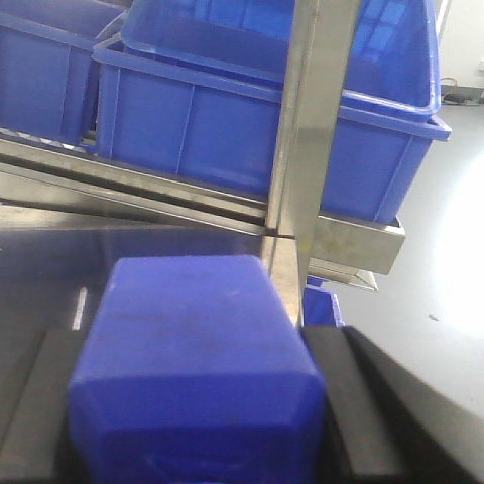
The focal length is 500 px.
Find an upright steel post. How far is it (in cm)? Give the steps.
Position in the image: (312, 121)
Edges: (278, 133), (331, 143)
Size in pixels = sqrt((331 - 278)**2 + (143 - 133)**2) = 54 px
Real size ~ 6.6 cm
Depth = focal length * real size / size in pixels = 500 * 6.6 / 54 = 61.1 cm
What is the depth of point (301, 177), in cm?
64.5
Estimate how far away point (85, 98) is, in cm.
76.2
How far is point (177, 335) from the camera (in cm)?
8.9
